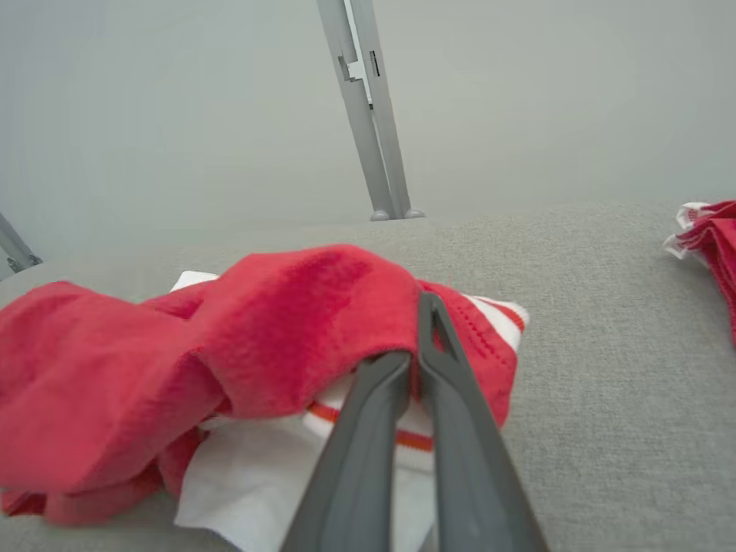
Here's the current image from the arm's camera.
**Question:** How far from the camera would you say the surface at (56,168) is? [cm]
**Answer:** 87.7

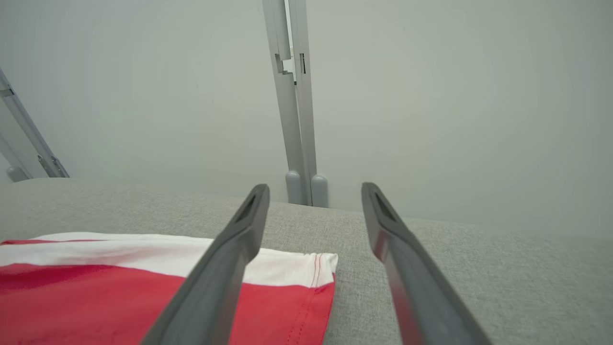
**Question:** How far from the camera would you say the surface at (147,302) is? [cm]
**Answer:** 15.9

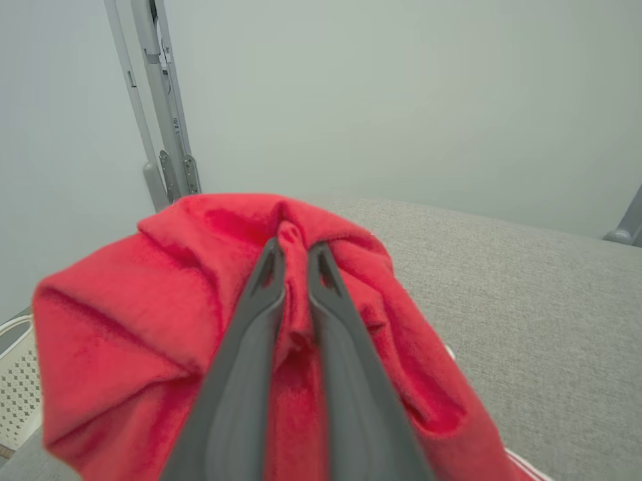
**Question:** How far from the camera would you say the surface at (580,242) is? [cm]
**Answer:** 36.3

